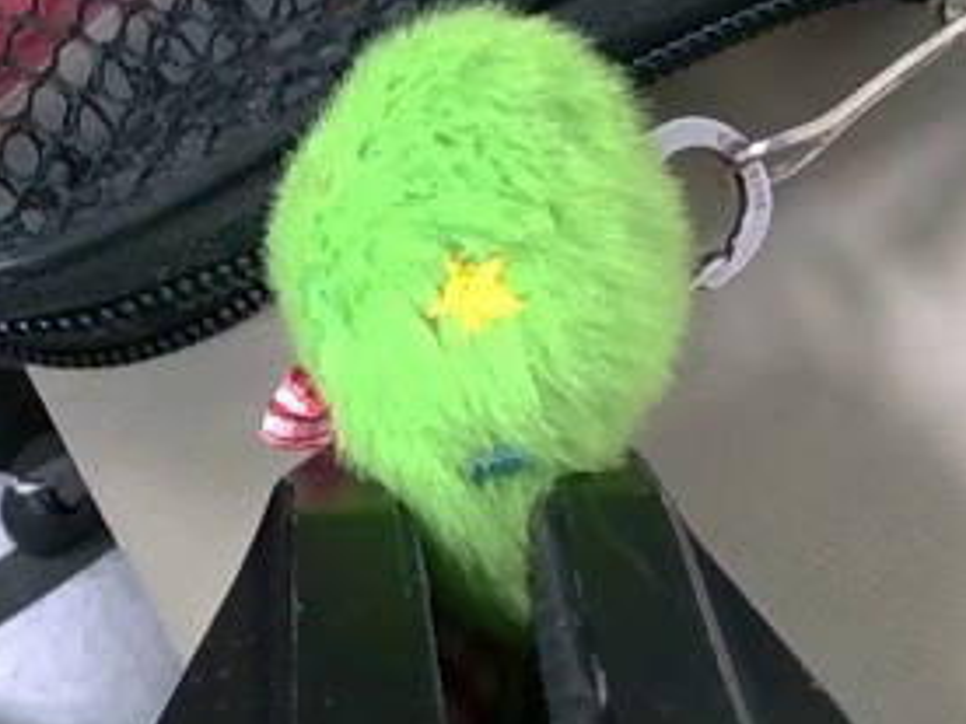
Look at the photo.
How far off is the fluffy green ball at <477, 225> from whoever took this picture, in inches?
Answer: The z-distance from the camera to the fluffy green ball at <477, 225> is 3.2 inches.
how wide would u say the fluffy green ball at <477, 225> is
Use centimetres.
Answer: In reality, the fluffy green ball at <477, 225> is 2.7 centimetres wide.
